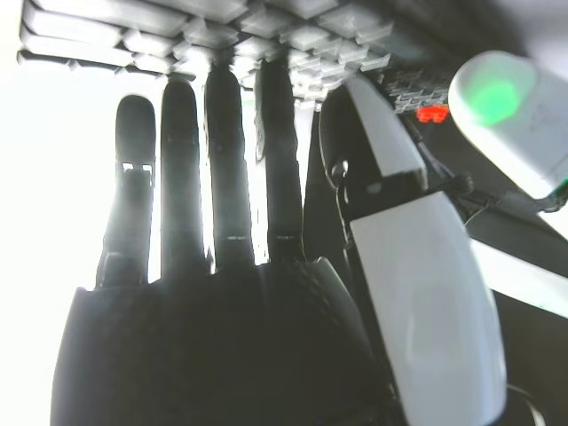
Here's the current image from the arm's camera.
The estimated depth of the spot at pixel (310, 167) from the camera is 50.9cm.
